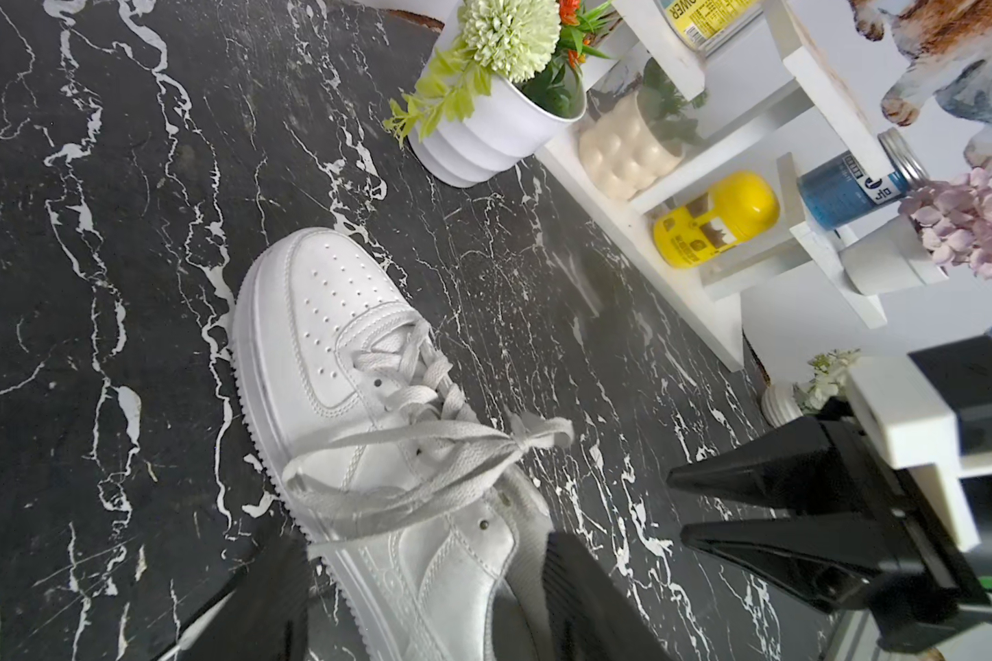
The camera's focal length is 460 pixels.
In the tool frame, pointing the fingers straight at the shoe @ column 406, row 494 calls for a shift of 1.1 cm to the left and 7.2 cm down.
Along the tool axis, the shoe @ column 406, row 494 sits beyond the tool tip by 7.9 cm.
